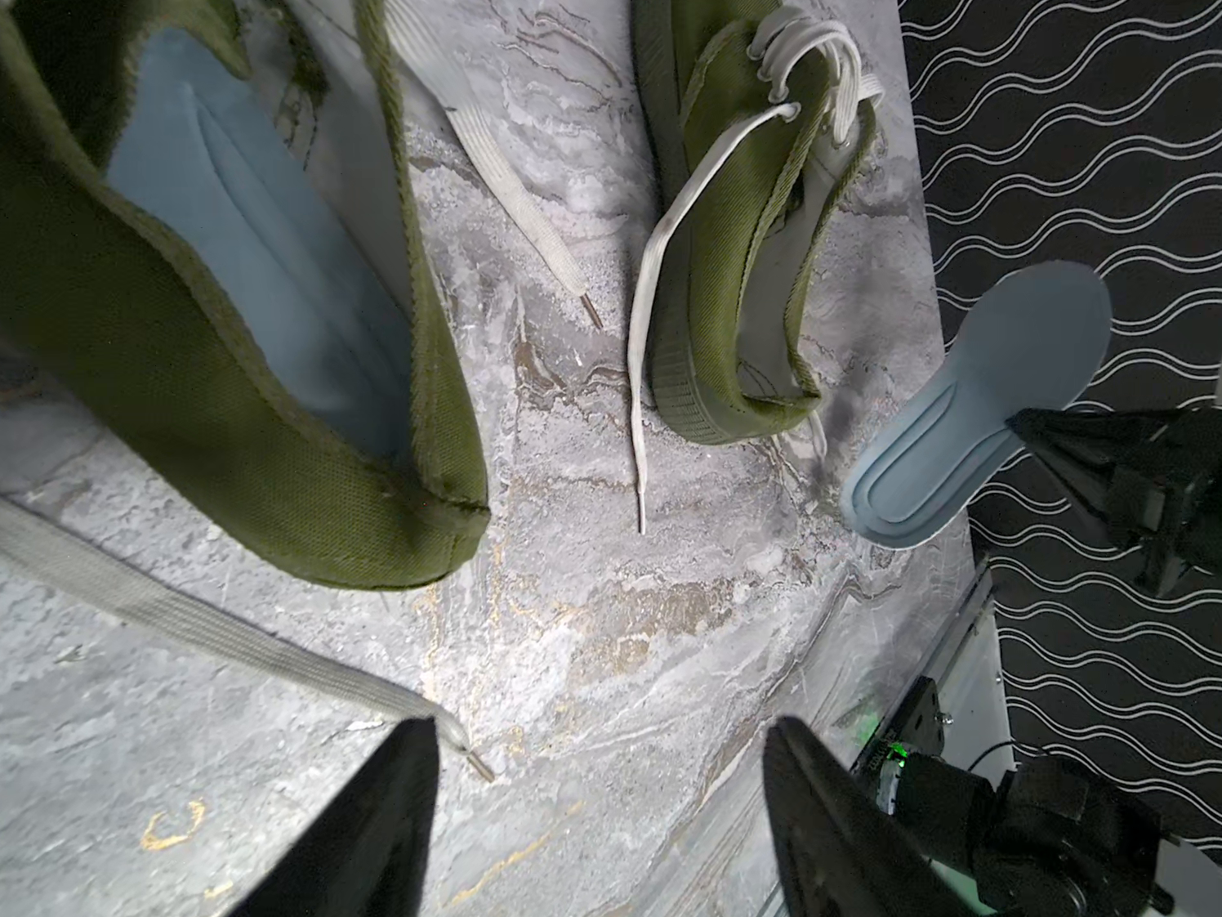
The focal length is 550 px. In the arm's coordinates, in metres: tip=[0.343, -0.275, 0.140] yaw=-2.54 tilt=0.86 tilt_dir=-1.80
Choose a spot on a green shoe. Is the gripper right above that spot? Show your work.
Green shoe: at (760, 123)
Going straight down, the gripper lands at: (366, 618)
Error right in the picture ≈ 0.126 m
Error up in the picture ≈ 0.182 m
Picture right, in the arm's axes = (cos(yaw), sin(yaw)) = (cos(-2.54), sin(-2.54)) = (-0.824, -0.566)
Picture up, in the arm's axes = (-sin(yaw), cos(yaw)) = (0.566, -0.824)
Move = error right × picture right + error up × picture up = 0.126 × (-0.824, -0.566) + 0.182 × (0.566, -0.824) = (-0.001, -0.221) m
New position = tip + move = (0.343, -0.275) + (-0.001, -0.221) = (0.342, -0.496) m
Length of the move = √((-0.001)² + (-0.221)²) = 0.221 m
Lined up (within 0.02 m)? 0.221 ≥ 0.02, so no
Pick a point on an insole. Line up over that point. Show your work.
Insole: at (929, 470)
Going straight down, the gripper lands at: (366, 618)
Error right in the picture ≈ 0.301 m
Error up in the picture ≈ 0.051 m
Picture right, in the arm's axes = (cos(yaw), sin(yaw)) = (cos(-2.54), sin(-2.54)) = (-0.824, -0.566)
Picture up, in the arm's axes = (-sin(yaw), cos(yaw)) = (0.566, -0.824)
Move = error right × picture right + error up × picture up = 0.301 × (-0.824, -0.566) + 0.051 × (0.566, -0.824) = (-0.219, -0.212) m
New position = tip + move = (0.343, -0.275) + (-0.219, -0.212) = (0.124, -0.487) m
Length of the move = √((-0.219)² + (-0.212)²) = 0.305 m
Already lined up (within 0.02 m)? 0.305 ≥ 0.02, so no
